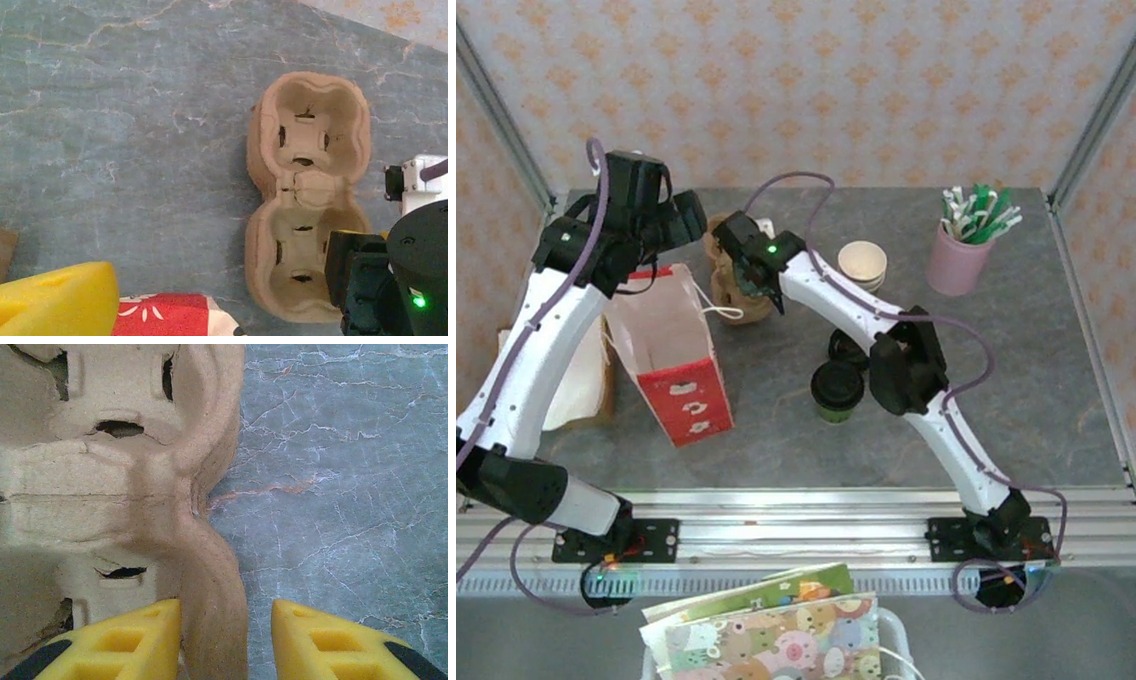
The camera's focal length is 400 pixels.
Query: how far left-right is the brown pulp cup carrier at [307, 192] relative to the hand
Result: 0.9 in right
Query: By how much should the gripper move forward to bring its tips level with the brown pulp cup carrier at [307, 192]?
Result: ~8.6 in
